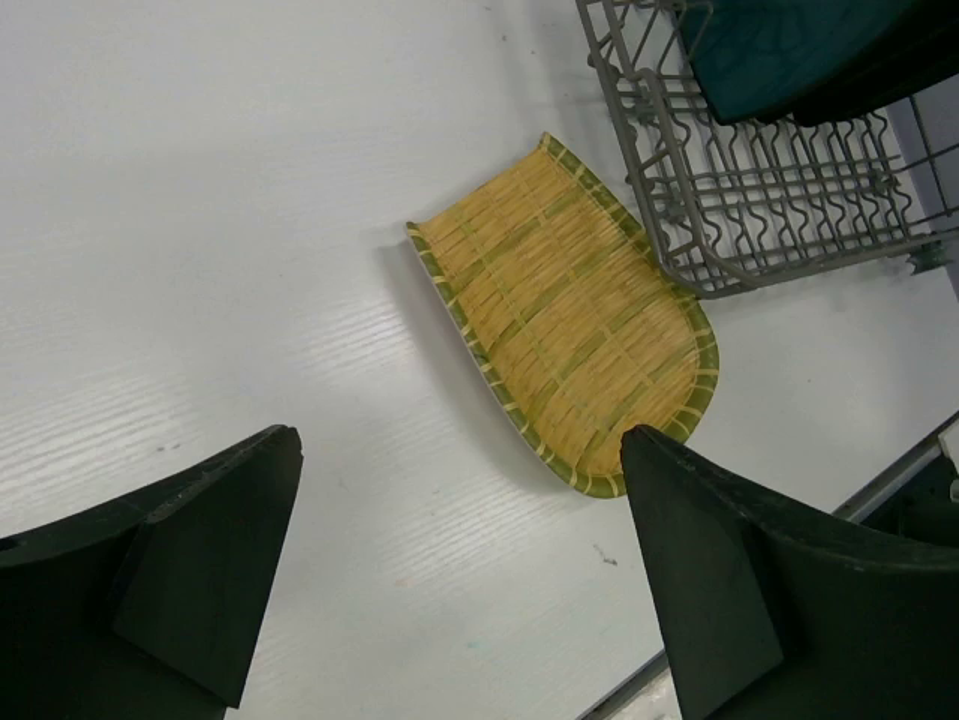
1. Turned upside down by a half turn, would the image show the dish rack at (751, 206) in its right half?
no
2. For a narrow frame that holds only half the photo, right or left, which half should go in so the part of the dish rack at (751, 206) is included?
right
